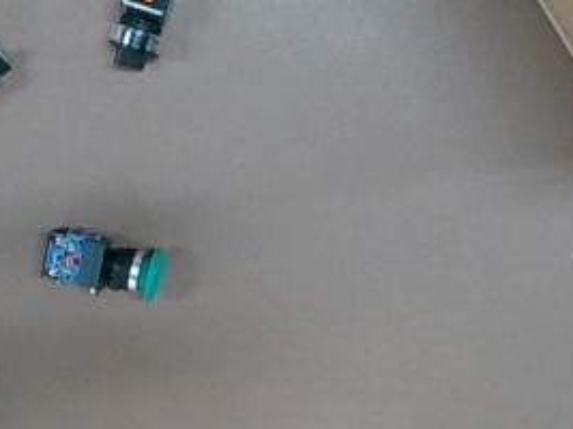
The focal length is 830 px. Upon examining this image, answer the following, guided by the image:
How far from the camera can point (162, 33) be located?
55.8 cm

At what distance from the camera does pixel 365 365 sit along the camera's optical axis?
60.4cm

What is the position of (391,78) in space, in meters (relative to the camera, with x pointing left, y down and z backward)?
(-0.070, -0.092, -0.572)

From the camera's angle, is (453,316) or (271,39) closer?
(271,39)

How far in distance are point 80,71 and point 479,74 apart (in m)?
0.271

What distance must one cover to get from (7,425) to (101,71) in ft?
0.883

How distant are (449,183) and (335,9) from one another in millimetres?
142

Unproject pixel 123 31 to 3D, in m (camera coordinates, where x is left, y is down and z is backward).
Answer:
(0.105, -0.117, -0.530)

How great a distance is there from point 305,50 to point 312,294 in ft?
0.558

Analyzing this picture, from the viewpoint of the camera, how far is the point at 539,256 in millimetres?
597

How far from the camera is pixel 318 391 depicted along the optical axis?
60.5cm

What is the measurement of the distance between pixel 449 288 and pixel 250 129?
0.593ft

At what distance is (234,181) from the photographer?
1.897 feet

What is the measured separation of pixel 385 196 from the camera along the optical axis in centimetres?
58.5

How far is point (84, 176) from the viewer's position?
0.572 meters

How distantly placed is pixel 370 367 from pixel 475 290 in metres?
0.093

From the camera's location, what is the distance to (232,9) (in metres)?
0.560

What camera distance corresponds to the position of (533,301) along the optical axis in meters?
0.602

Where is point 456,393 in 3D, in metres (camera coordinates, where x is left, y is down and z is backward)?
(-0.123, 0.131, -0.610)
